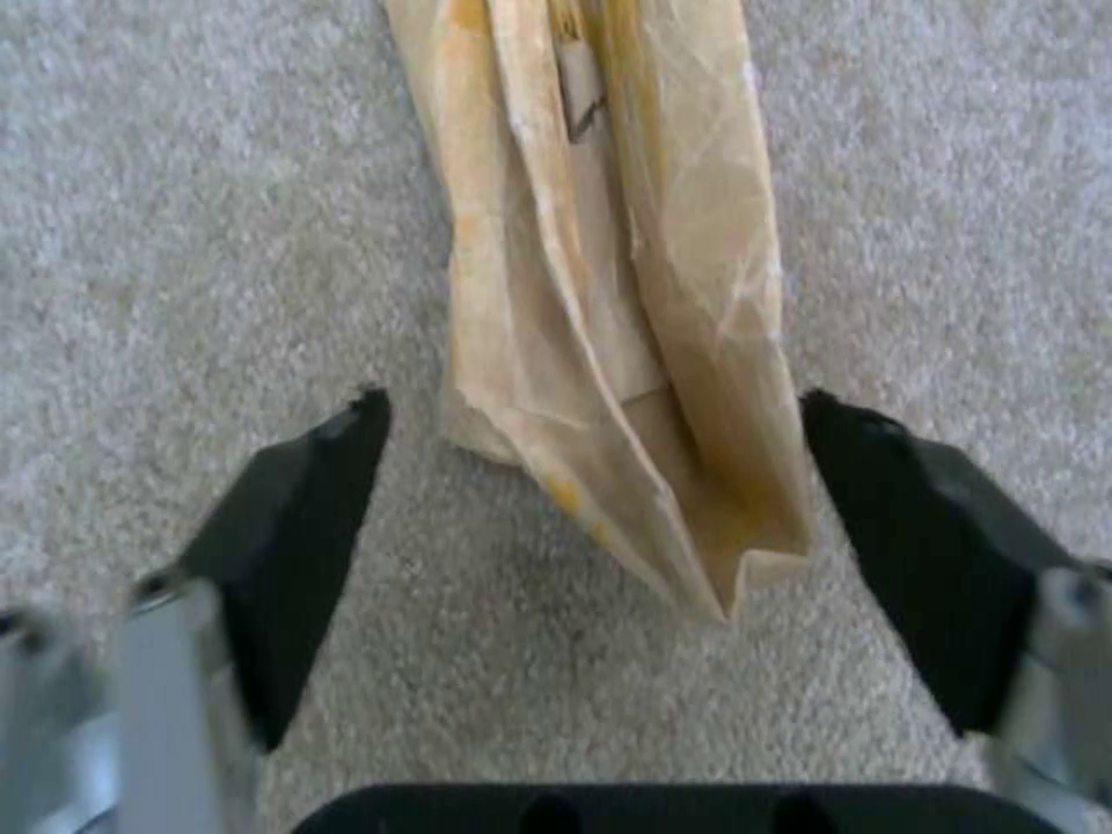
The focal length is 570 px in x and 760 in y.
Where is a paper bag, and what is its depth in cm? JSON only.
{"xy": [592, 129], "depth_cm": 14.3}
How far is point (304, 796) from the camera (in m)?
0.13
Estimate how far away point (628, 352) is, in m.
0.14
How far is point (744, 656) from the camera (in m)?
0.15
